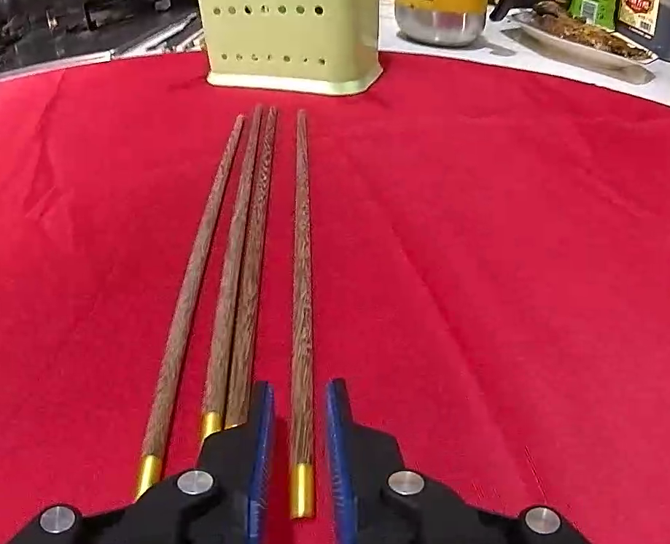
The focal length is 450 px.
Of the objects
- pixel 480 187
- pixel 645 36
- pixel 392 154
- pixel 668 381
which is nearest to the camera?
pixel 668 381

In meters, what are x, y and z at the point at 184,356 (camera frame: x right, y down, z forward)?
(-0.054, 0.030, 0.153)

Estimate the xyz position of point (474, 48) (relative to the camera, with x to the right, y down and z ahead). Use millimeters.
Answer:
(159, -247, 438)

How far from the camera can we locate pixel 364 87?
0.325 m

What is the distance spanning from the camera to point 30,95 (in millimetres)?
390

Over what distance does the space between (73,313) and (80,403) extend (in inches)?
1.84

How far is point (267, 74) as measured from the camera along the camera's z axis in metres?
0.328

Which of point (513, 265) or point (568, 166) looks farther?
point (568, 166)

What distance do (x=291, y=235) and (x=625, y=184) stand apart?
0.212 metres

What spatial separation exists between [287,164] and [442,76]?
191mm

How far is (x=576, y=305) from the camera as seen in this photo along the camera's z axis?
16.9 cm

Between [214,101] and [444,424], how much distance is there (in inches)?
11.29

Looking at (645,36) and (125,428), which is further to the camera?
(645,36)

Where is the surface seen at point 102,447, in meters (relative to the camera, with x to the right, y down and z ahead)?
(-0.076, 0.058, 0.125)

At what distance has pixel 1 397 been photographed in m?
0.135

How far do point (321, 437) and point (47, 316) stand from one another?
0.129 meters

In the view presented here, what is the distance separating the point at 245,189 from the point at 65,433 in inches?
5.64

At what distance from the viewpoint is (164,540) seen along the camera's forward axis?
0.188 ft

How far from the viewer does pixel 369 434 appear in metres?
0.094

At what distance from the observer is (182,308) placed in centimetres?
16.5

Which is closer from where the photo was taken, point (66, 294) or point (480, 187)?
point (66, 294)

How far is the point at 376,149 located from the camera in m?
0.257

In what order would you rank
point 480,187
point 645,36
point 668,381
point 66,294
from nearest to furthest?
point 668,381 < point 66,294 < point 480,187 < point 645,36
